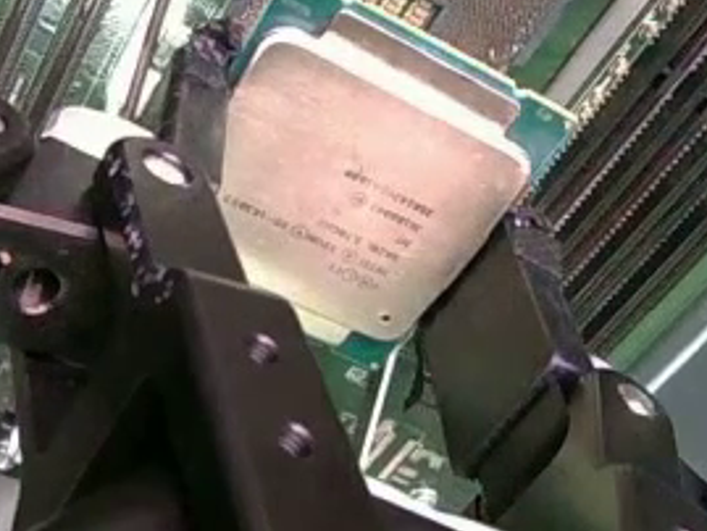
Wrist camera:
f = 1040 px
**Of the spot at column 285, row 266 and the spot at column 182, row 516, which has the smaller depth?**
spot at column 182, row 516

**Checking: how far is the spot at column 477, row 264 from my camera right now in cm? Leave out the unit.**
15.3

**How far is the spot at column 43, row 503 from where the picture was taken in cm? Leave out the unit.**
9.8

**Who is nearer to the camera, the spot at column 298, row 445 or the spot at column 227, row 101?**
spot at column 298, row 445

**For this image, determine the depth of the spot at column 340, row 311. Use cm. Leave out the unit.**
15.8

